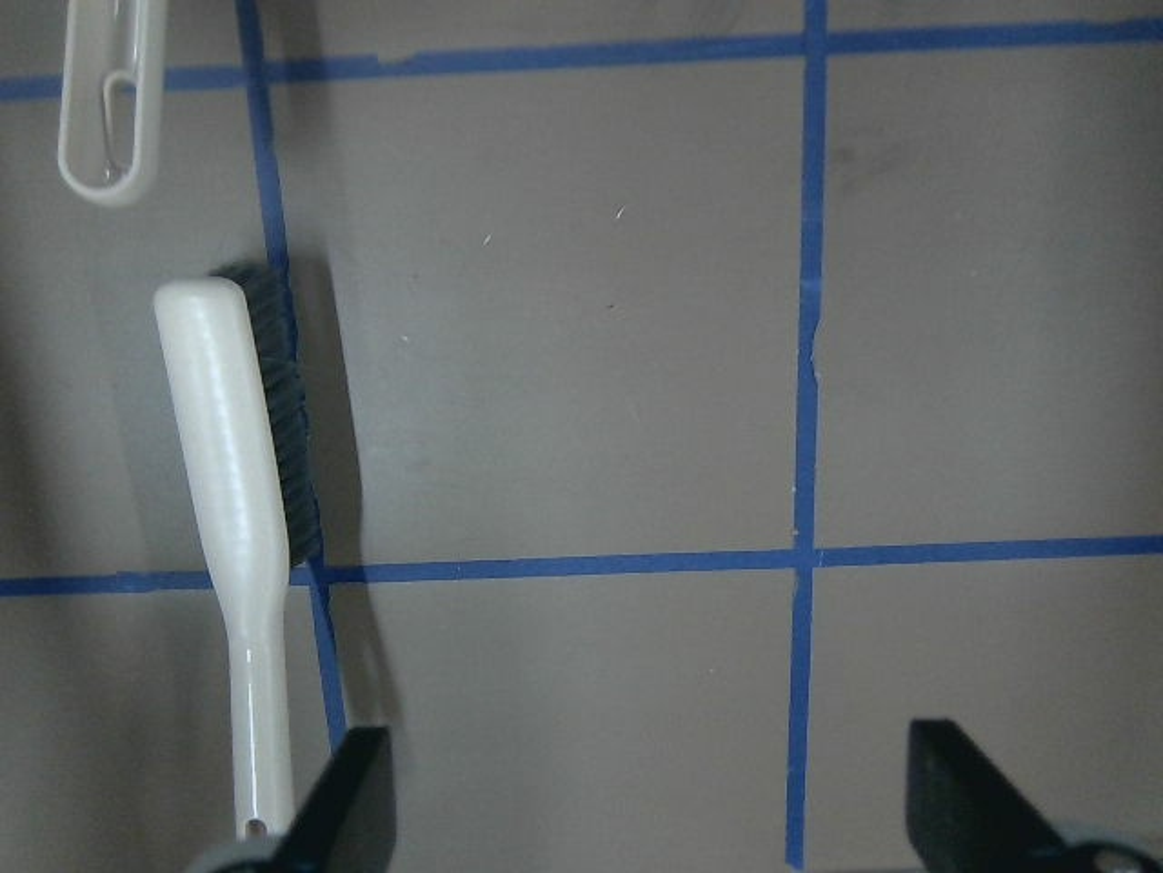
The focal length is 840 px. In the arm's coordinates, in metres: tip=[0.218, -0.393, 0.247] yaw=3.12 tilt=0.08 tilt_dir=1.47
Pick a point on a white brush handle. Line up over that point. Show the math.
White brush handle: pixel (204, 322)
Spot straight below the gripper: (616, 460)
Offset right in the picture ≈ -0.166 m
Offset up in the picture ≈ 0.074 m
Picture right, in the arm's axes = (cos(yaw), sin(yaw)) = (cos(3.12), sin(3.12)) = (-1.000, 0.022)
Picture up, in the arm's axes = (-sin(yaw), cos(yaw)) = (-0.022, -1.000)
Move = offset right × picture right + offset up × picture up = -0.166 × (-1.000, 0.022) + 0.074 × (-0.022, -1.000) = (0.164, -0.078) m
Goal = tip + move = (0.218, -0.393) + (0.164, -0.078) = (0.382, -0.471) m
Distance to move = √(0.164² + (-0.078)²) = 0.182 m
Lined up to begin with (within 0.02 m)? 0.182 ≥ 0.02, so no
